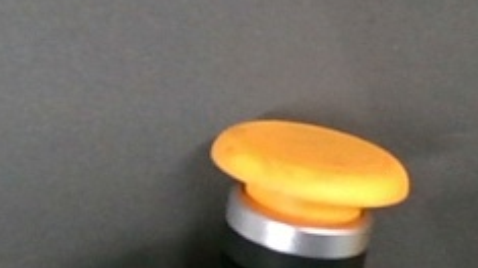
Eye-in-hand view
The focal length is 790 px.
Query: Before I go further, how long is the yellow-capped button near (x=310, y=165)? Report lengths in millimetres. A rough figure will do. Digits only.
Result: 39
